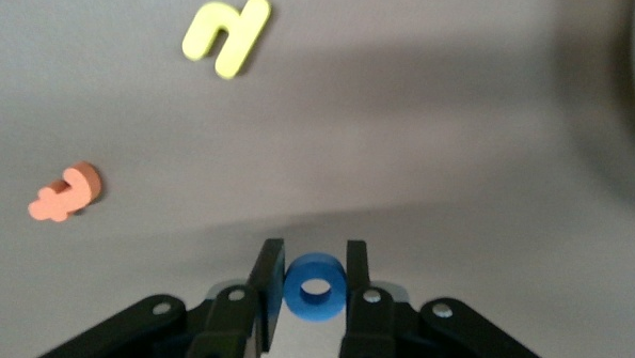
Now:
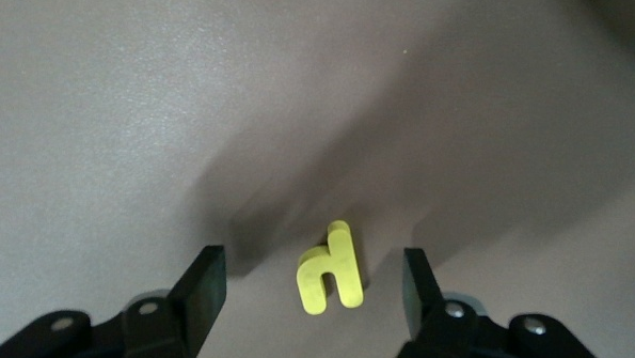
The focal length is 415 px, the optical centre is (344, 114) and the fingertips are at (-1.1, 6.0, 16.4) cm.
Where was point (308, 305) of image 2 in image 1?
[188, 44]
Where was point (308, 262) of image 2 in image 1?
[217, 5]
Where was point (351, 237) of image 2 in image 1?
[267, 16]
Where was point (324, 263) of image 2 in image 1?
[229, 20]
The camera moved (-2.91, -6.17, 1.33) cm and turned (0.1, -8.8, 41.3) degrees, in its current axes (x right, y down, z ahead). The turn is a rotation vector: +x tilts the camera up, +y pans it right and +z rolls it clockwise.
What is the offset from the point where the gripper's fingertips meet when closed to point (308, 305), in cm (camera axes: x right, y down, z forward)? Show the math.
Match in image 1: (188, 44)
Lens distortion: small
Corrected for the turn = (188, 44) rotated by (-0.1, 8.8, -41.3) degrees = (246, 141)
Disparity in y = 141 - 305 = -164 px
Pixels from centre = 141 - 114 = 27 px
Depth = (focal length · move down - pixels from centre · move ahead) / disparity = (415 · (-6.17) - 27 · 1.33) / (-164) = (-2560.55 - 35.91) / (-164) = -2596.46 / (-164) = 15.8 cm
Right of the camera = (x - centre x) · depth / focal length = (308 - 344) · 15.8 / 415 = -1.4 cm
Down from the camera = (y - centre y) · depth / focal length = (305 - 114) · 15.8 / 415 = 7.3 cm
From the fingertips = (right, down, depth) - fingertips = (-1.4, 7.3, 15.8) - (-1.1, 6.0, 16.4) = (-0.3, 1.3, -0.6) cm
Between the fingers? maybe
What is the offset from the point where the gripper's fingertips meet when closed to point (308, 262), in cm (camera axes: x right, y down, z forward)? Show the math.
Match in image 1: (217, 5)
Lens distortion: small
Corrected for the turn = (217, 5) rotated by (-0.1, 8.8, -41.3) degrees = (241, 95)
Disparity in y = 95 - 262 = -167 px
Pixels from centre = 95 - 114 = -19 px
Depth = (focal length · move down - pixels from centre · move ahead) / disparity = (415 · (-6.17) - (-19) · 1.33) / (-167) = (-2560.55 - (-25.27)) / (-167) = -2535.28 / (-167) = 15.2 cm
Right of the camera = (x - centre x) · depth / focal length = (308 - 344) · 15.2 / 415 = -1.3 cm
Down from the camera = (y - centre y) · depth / focal length = (262 - 114) · 15.2 / 415 = 5.4 cm
From the fingertips = (right, down, depth) - fingertips = (-1.3, 5.4, 15.2) - (-1.1, 6.0, 16.4) = (-0.2, -0.6, -1.2) cm
Between the fingers? yes
